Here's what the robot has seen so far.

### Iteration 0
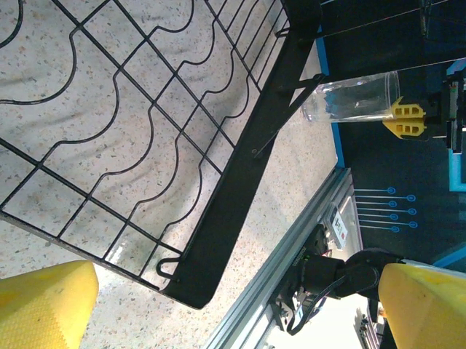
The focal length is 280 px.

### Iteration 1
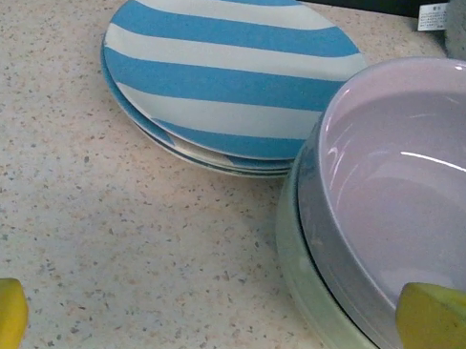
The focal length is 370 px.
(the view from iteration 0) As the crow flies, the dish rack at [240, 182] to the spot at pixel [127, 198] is 10.4 cm.
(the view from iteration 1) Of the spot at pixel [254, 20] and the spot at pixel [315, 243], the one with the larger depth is the spot at pixel [254, 20].
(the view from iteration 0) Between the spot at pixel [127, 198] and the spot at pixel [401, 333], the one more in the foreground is the spot at pixel [401, 333].
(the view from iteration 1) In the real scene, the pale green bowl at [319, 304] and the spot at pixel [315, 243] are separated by 2.9 cm, point to point.
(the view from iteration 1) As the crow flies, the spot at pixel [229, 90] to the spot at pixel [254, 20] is 9.2 cm.
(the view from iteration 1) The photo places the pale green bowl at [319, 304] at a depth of 15.9 cm.
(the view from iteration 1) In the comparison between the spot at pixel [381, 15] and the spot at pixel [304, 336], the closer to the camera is the spot at pixel [304, 336].
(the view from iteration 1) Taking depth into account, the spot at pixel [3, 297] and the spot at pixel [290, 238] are 12.0 cm apart.
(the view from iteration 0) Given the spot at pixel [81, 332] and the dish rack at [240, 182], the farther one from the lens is the dish rack at [240, 182].
